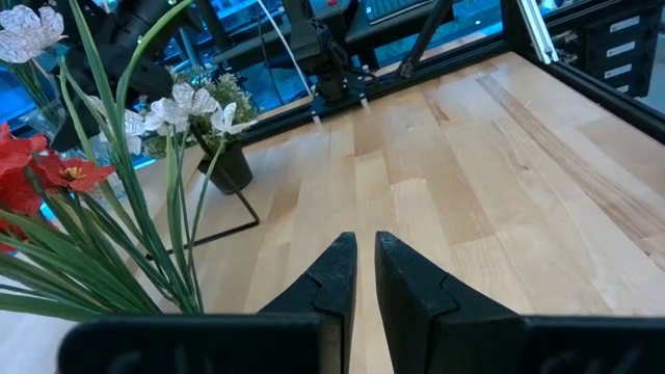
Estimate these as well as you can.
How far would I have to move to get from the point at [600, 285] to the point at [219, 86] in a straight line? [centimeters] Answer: I'd say 53.0 centimeters.
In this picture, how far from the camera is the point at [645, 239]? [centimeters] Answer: Estimated at 27.8 centimeters.
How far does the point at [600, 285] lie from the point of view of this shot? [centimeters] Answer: 26.3 centimeters from the camera.
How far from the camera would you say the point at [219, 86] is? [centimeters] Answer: 52.8 centimeters, roughly.
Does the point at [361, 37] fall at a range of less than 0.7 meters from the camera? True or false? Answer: False.
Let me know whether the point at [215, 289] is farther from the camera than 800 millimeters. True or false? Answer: False.
